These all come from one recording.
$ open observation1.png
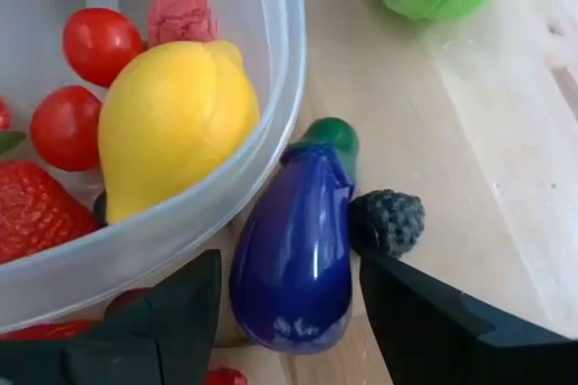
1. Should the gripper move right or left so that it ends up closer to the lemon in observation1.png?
left
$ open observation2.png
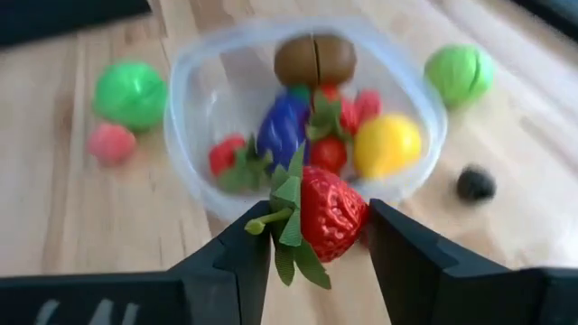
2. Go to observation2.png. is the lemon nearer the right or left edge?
right
